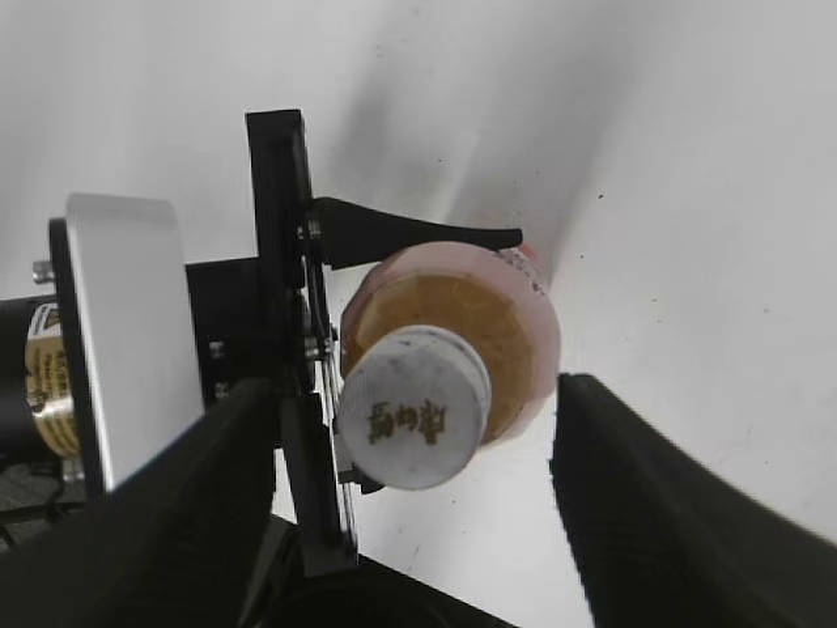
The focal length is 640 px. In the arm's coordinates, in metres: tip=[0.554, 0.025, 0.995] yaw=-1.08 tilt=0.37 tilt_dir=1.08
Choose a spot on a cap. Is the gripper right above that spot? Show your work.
Cap: at (412, 404)
Where the gripper would land: (415, 424)
Offset right in the picture ≈ 0.003 m
Offset up in the picture ≈ 0.010 m
Picture right, in the arm's axes = (cos(yaw), sin(yaw)) = (cos(-1.08), sin(-1.08)) = (0.471, -0.882)
Picture up, in the arm's axes = (-sin(yaw), cos(yaw)) = (0.882, 0.471)
Move = offset right × picture right + offset up × picture up = 0.003 × (0.471, -0.882) + 0.010 × (0.882, 0.471) = (0.010, 0.002) m
New position = tip + move = (0.554, 0.025) + (0.010, 0.002) = (0.564, 0.027) m
Length of the move = √(0.010² + 0.002²) = 0.010 m
Lined up (within 0.02 m)? 0.010 < 0.02, so yes
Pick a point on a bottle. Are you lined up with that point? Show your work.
Bottle: at (504, 322)
Where the gripper would land: (415, 424)
Offset right in the picture ≈ 0.016 m
Offset up in the picture ≈ 0.017 m
Picture right, in the arm's axes = (cos(yaw), sin(yaw)) = (cos(-1.08), sin(-1.08)) = (0.471, -0.882)
Picture up, in the arm's axes = (-sin(yaw), cos(yaw)) = (0.882, 0.471)
Move = offset right × picture right + offset up × picture up = 0.016 × (0.471, -0.882) + 0.017 × (0.882, 0.471) = (0.023, -0.006) m
New position = tip + move = (0.554, 0.025) + (0.023, -0.006) = (0.577, 0.019) m
Length of the move = √(0.023² + (-0.006)²) = 0.024 m
Lined up (within 0.02 m)? 0.024 ≥ 0.02, so no
